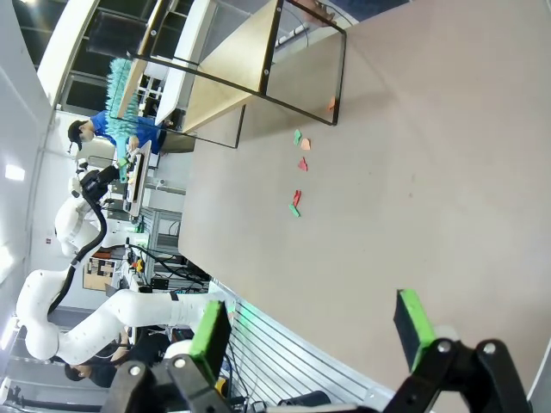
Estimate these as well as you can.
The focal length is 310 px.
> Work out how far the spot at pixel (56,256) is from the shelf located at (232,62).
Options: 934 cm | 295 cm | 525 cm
525 cm
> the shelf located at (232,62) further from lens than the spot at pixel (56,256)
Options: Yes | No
No
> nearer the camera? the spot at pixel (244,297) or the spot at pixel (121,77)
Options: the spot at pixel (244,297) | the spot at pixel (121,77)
the spot at pixel (244,297)
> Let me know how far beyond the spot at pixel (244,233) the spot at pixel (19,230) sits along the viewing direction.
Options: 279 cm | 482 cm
279 cm
